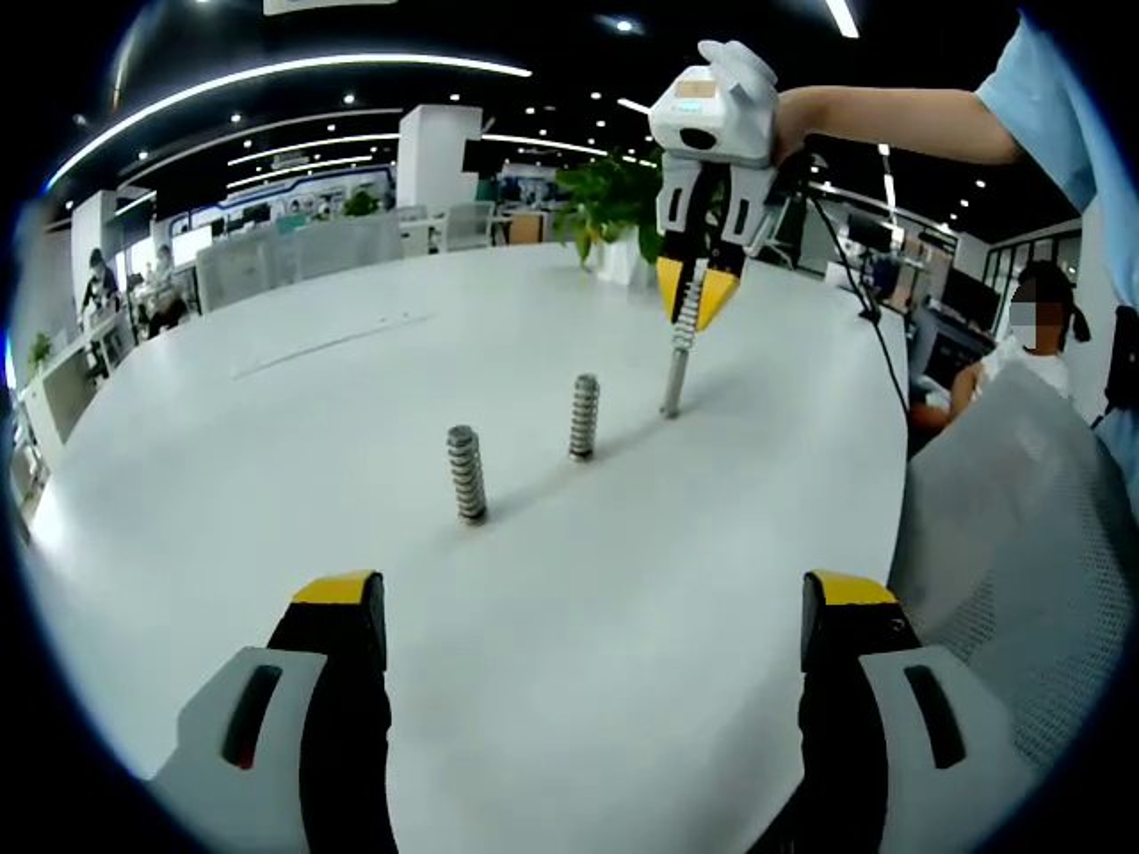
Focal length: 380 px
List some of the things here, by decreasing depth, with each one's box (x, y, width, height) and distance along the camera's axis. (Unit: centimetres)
white square pillar: [397, 105, 85, 110]; 372.8 cm
gray mesh chair: [393, 205, 34, 17]; 304.9 cm
gray mesh chair: [441, 203, 52, 50]; 280.1 cm
green potted plant: [343, 189, 36, 28]; 237.0 cm
gray mesh chair: [359, 212, 45, 51]; 91.8 cm
gray mesh chair: [288, 221, 71, 60]; 80.3 cm
green potted plant: [555, 153, 107, 132]; 61.1 cm

